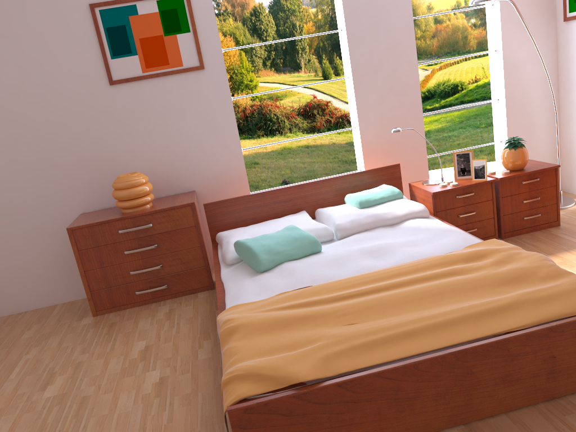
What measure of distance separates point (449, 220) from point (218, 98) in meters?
1.78

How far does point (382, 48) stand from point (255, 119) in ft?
7.47

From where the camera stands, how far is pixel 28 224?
348 cm

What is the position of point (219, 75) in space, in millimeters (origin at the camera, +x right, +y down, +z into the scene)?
(-476, -981, 3474)

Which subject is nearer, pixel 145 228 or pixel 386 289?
pixel 386 289

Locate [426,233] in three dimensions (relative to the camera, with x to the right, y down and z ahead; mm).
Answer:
(788, 98, 2836)

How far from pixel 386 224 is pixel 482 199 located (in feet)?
2.39

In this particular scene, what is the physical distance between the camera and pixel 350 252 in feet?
8.83

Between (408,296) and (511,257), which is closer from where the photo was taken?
(408,296)

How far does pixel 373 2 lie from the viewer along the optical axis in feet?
11.6

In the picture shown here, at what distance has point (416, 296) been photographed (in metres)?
2.03

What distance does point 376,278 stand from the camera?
2.26 m

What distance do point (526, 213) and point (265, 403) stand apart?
250 centimetres

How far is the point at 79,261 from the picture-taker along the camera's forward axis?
126 inches

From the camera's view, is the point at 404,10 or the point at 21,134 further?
the point at 404,10

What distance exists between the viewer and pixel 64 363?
2.73m

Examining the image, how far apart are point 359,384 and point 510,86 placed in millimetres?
3091

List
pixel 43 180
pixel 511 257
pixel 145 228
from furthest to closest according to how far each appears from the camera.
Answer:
pixel 43 180
pixel 145 228
pixel 511 257

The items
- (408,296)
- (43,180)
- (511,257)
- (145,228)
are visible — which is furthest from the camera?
(43,180)

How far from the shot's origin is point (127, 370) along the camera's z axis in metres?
2.53

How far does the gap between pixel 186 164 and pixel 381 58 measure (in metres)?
1.61

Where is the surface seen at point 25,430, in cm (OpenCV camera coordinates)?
(-116, 94, 219)

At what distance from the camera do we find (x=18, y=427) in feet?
7.29
